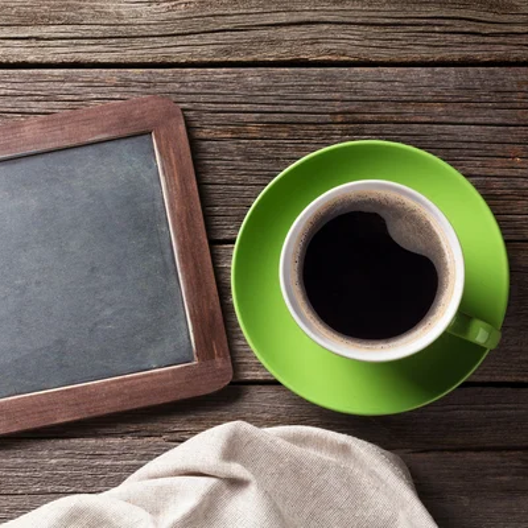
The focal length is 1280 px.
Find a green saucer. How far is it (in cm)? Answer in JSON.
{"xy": [335, 368], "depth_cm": 68.8}
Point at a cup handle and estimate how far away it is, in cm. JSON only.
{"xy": [474, 330], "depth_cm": 64.7}
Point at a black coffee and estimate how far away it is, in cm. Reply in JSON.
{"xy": [366, 279], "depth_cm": 66.3}
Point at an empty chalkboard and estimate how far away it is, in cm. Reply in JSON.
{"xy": [16, 276], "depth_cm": 73.6}
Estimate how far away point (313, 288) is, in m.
0.666
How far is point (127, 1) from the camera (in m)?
0.744
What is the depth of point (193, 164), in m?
0.735
